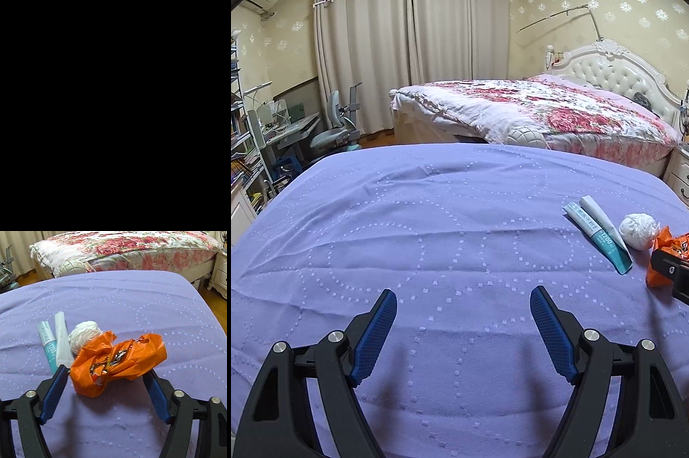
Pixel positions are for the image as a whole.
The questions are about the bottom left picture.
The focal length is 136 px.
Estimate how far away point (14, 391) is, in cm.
12.9
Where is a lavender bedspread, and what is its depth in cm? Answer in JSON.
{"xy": [127, 300], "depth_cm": 21.8}
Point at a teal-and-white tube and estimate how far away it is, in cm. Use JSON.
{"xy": [48, 342], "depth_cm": 16.5}
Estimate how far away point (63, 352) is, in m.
0.15
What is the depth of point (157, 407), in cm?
7.8
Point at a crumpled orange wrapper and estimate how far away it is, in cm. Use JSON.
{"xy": [116, 364], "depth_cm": 10.3}
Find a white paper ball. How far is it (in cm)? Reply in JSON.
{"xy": [84, 335], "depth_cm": 13.1}
